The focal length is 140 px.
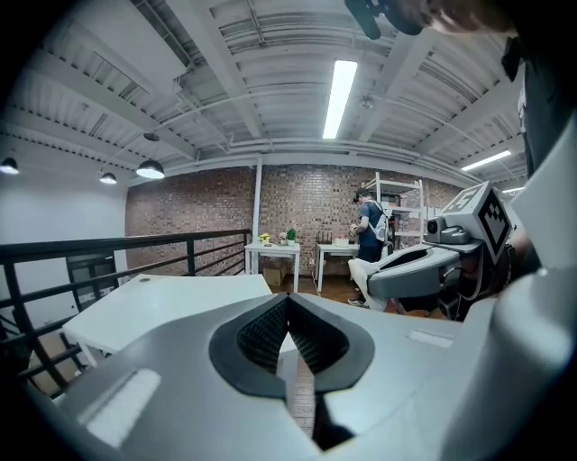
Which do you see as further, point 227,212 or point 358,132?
point 227,212

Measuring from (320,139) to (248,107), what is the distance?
128.1 cm

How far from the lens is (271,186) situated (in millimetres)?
2740

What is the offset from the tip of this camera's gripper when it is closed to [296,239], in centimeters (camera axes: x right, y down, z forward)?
(11.5, 17.6, 260.7)

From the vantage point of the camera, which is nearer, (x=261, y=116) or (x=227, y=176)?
(x=261, y=116)

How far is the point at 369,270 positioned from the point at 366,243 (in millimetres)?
1715

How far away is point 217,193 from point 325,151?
8.432 ft

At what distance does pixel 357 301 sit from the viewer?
1.72 meters

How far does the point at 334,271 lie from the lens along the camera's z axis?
2689 millimetres

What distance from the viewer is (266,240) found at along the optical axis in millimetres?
2168

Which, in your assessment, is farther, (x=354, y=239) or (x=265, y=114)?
(x=354, y=239)

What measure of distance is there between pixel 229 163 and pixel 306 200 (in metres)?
1.93

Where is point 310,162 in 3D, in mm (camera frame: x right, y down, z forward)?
(423, -1368, 2625)

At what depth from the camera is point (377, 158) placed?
2.51 m

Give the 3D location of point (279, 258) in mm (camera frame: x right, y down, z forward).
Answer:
(-203, 609, 2677)

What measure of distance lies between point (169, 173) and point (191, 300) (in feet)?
13.97

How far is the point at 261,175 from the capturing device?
8.648 feet

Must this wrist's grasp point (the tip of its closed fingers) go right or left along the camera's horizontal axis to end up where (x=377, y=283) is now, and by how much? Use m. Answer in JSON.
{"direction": "right", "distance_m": 0.078}

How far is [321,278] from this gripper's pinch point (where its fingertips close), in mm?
2205

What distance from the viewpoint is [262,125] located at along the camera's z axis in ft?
7.25

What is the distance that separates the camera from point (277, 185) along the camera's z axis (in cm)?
273.1

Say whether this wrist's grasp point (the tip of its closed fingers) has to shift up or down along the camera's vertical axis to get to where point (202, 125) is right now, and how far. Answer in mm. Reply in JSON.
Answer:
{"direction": "up", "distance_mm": 1791}

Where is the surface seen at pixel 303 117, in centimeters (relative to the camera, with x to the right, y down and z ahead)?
(23.4, -196.3, 199.5)

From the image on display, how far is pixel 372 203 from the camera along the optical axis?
1.58m

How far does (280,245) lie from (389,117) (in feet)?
9.62
